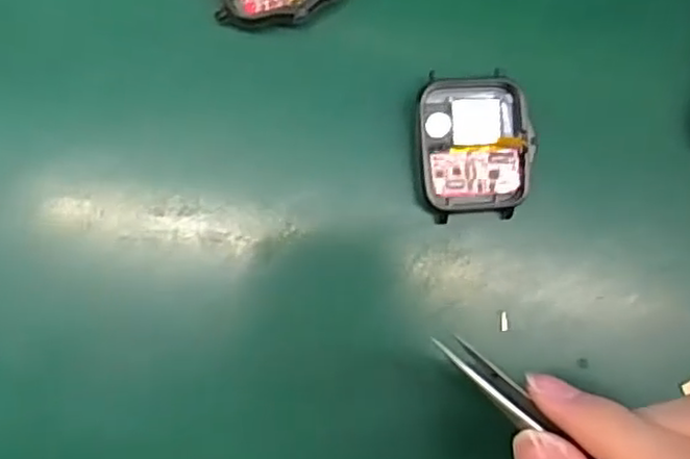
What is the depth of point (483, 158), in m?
0.239
